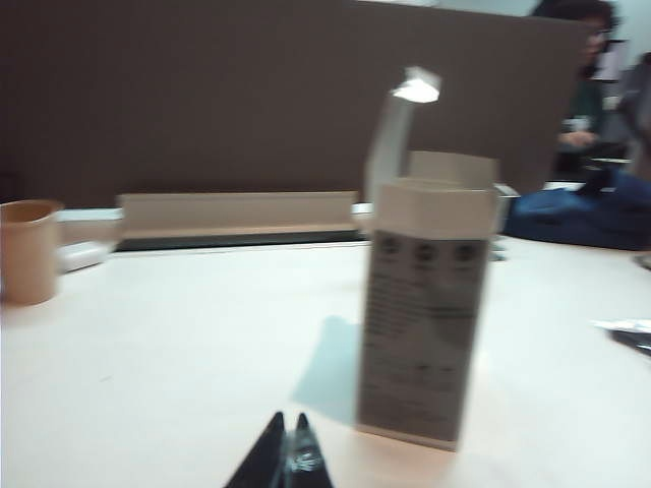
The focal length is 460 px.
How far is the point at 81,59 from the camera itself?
2.093 feet

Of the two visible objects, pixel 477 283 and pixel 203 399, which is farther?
pixel 203 399

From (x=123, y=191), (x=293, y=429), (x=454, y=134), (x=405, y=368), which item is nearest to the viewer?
(x=405, y=368)

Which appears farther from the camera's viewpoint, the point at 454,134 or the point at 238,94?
the point at 454,134

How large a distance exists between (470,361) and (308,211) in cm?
50.3

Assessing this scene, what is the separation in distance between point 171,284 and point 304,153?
13.04 inches

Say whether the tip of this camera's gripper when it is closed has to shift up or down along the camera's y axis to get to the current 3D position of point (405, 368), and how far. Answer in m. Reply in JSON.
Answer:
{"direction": "down", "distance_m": 0.047}

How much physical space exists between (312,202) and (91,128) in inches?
13.62

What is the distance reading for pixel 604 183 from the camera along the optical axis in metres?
0.79

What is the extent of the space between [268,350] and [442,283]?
21.2cm

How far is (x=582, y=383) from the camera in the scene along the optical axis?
418mm

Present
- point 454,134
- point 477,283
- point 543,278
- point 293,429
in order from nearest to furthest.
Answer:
point 477,283
point 293,429
point 543,278
point 454,134

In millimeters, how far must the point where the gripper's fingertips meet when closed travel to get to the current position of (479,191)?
206

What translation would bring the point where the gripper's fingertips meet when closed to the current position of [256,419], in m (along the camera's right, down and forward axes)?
(-0.050, 0.095, 0.258)

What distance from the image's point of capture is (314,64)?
2.362ft

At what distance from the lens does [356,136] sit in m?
0.78

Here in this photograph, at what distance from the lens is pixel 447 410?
321 millimetres

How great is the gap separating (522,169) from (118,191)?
2.371ft

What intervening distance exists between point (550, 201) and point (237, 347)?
23.21 inches

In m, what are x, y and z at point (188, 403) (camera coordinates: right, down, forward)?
(-0.115, 0.125, 0.366)

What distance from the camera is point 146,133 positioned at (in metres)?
0.70

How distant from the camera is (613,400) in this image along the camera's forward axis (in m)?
0.40

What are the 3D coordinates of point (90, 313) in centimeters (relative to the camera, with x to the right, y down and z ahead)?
(-25.2, 7.1, 47.9)

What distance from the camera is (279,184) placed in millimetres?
781

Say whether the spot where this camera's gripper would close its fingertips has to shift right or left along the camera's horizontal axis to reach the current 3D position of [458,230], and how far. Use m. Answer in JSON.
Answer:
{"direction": "right", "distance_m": 0.083}

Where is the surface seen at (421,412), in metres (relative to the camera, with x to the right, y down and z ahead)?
(0.062, 0.118, 0.326)
